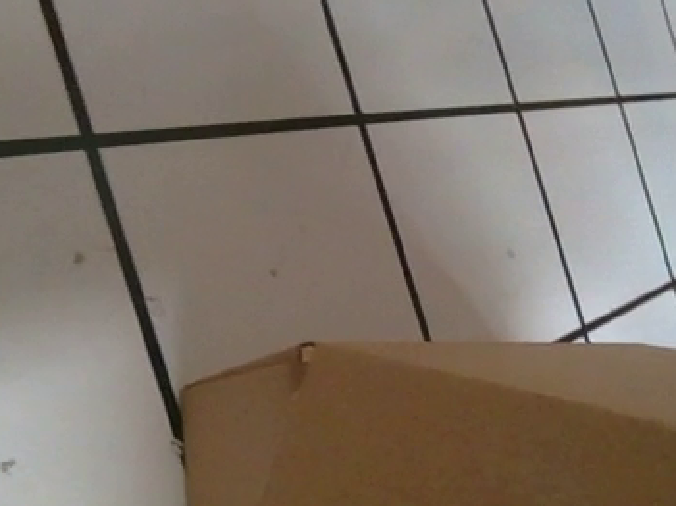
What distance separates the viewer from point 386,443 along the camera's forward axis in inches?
5.12

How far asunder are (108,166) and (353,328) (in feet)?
0.288

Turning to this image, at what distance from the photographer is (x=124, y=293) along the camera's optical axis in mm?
188

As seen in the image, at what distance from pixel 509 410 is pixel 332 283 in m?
0.127

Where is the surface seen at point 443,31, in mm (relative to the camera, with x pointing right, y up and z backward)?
(42, 87, -308)

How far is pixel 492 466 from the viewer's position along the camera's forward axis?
0.363 ft

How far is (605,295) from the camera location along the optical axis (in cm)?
34.5

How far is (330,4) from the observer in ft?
0.874

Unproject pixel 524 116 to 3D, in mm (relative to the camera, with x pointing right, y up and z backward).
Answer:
(81, 59, -334)

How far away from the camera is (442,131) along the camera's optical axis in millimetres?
292

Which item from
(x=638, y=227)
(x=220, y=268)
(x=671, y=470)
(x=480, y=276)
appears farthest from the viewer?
(x=638, y=227)

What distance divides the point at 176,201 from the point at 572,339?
188mm

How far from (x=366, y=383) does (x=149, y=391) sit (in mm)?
71

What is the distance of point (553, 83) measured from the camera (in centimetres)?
35.8

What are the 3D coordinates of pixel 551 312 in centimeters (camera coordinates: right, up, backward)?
(8.8, -2.5, -31.2)

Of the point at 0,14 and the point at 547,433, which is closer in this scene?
the point at 547,433

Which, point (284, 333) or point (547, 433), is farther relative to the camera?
point (284, 333)

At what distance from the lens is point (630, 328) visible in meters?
0.355

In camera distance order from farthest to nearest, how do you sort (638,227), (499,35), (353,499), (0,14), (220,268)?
(638,227) → (499,35) → (220,268) → (0,14) → (353,499)

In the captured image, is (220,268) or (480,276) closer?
(220,268)

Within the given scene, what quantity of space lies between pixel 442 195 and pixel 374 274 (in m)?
0.051

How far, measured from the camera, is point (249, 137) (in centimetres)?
22.8

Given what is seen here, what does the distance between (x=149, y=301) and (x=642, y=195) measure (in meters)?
0.291
